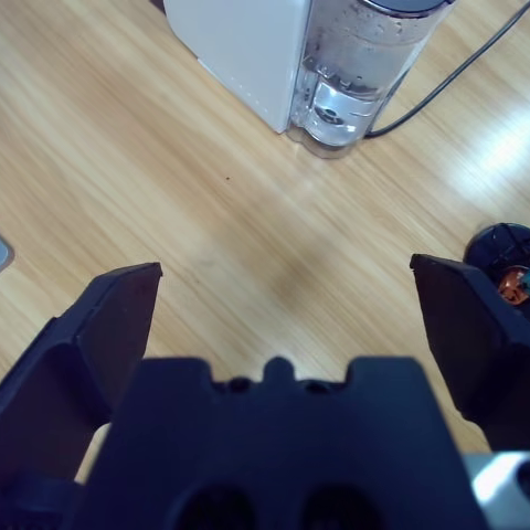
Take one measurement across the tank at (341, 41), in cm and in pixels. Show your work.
True size ≈ 8.5 cm
Opposite edges: (308, 19), (400, 81)
Size in the image = √((400 - 308)² + (81 - 19)²) = 111 px
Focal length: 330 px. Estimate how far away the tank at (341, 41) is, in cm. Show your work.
Depth = focal length · true size / size in the image = 330 · 8.5 / 111 = 25.3 cm
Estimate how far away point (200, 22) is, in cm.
30.6
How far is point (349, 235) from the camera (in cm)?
34.0
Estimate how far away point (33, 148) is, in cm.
32.2
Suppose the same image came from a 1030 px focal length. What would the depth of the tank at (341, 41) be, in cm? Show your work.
Depth = focal length · true size / size in the image = 1030 · 8.5 / 111 = 78.9 cm
